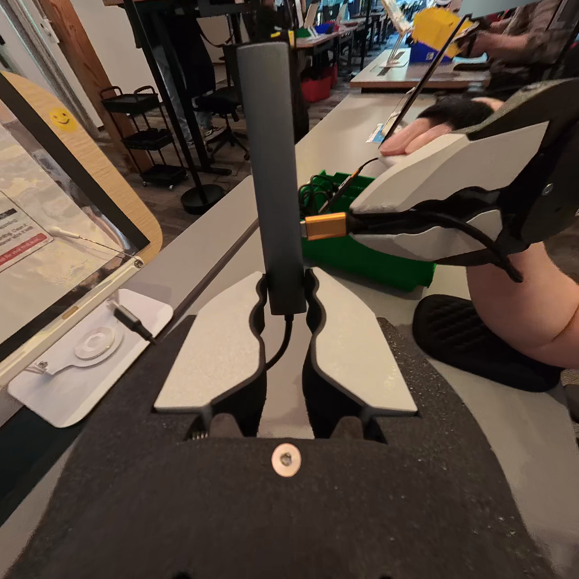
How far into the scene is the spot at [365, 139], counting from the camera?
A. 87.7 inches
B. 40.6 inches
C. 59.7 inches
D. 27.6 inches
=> B. 40.6 inches
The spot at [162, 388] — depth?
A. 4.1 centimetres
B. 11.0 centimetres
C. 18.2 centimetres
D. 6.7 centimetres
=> D. 6.7 centimetres
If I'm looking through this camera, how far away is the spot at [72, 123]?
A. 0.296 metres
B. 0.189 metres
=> A. 0.296 metres
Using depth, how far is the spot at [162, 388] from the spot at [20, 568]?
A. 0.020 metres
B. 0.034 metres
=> B. 0.034 metres
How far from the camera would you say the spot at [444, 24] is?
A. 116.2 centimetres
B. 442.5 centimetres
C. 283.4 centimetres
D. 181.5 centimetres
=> A. 116.2 centimetres
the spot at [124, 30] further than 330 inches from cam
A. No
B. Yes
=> A. No
